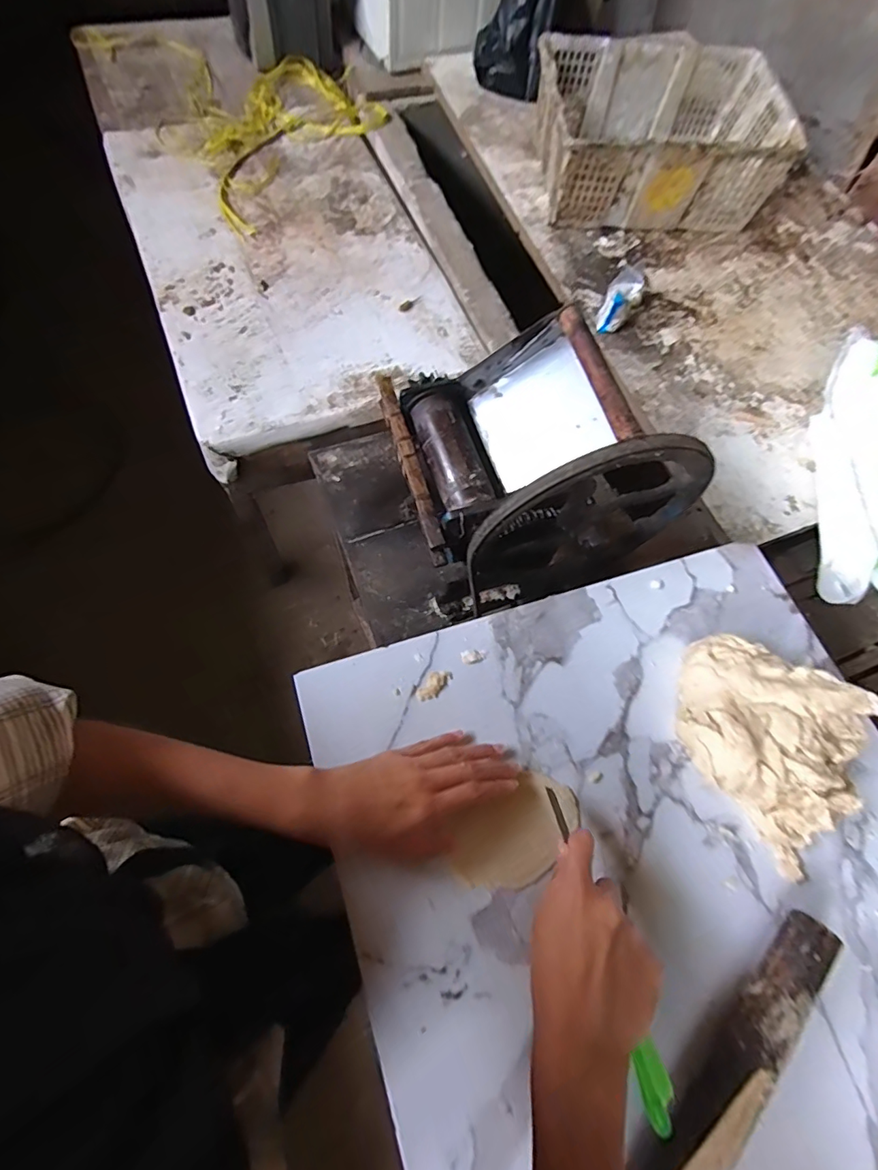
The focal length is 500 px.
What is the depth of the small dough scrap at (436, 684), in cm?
45.8
